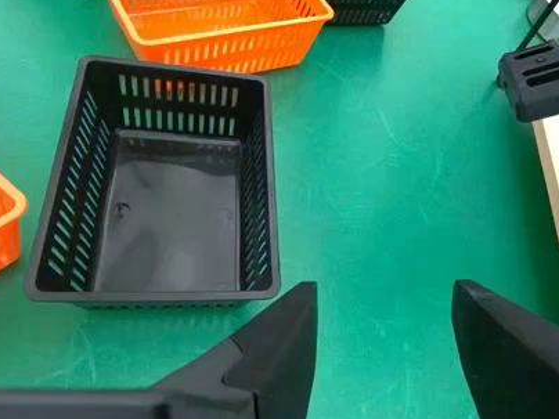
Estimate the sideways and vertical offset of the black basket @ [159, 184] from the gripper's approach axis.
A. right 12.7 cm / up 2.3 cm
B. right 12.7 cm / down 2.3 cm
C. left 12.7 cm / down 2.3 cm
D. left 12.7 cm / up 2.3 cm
C.
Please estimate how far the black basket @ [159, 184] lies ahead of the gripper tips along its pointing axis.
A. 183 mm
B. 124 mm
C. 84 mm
A.
